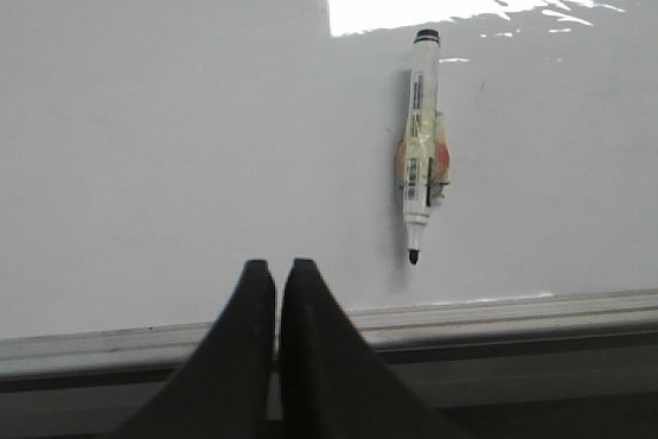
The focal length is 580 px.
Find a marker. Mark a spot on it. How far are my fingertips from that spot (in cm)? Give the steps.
Where the fingertips would meet: at (277, 301), depth ≈ 11.6 cm
Marker: at (425, 76), depth ≈ 33.8 cm
Ahead = object depth - fingertip depth = 33.8 - 11.6 = 22.2 cm
Right of the fingertips ≈ 8.5 cm
Down from the fingertips ≈ -6.7 cm
Total distance = sqrt(ahead^2 + right^2 + down^2) = sqrt(22.2^2 + 8.5^2 + (-6.7)^2) = 24.7 cm
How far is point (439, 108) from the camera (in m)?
0.358
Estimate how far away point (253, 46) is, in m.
0.377
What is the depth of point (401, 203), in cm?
34.0
